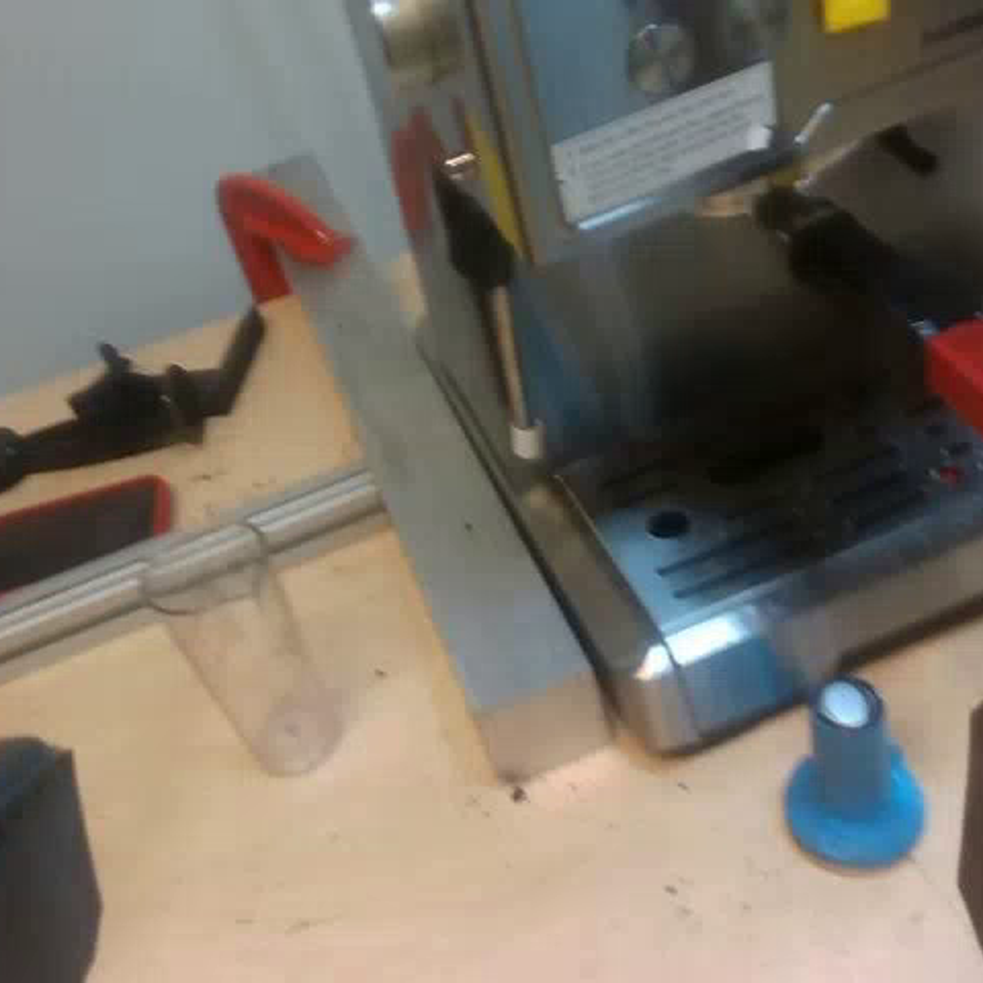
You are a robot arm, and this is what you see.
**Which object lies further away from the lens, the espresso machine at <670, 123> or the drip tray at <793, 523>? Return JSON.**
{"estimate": "drip tray"}

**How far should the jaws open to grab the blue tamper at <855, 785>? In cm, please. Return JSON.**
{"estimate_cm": 4.4}

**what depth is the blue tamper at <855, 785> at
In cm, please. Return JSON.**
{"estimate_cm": 44.2}

